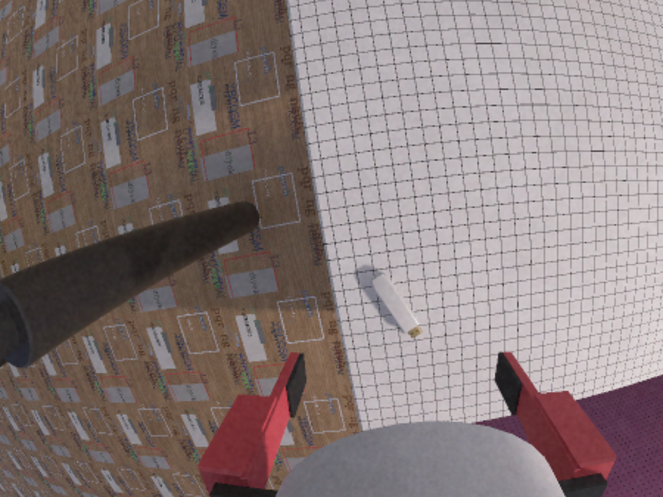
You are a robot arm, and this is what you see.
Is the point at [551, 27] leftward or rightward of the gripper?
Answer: Hmm, right.
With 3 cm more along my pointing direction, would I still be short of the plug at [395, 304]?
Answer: Yep.
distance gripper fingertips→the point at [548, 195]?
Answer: The fingertips are 14.6 cm from the point at [548, 195].
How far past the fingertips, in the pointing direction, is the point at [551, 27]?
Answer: I'd say 7.4 cm.
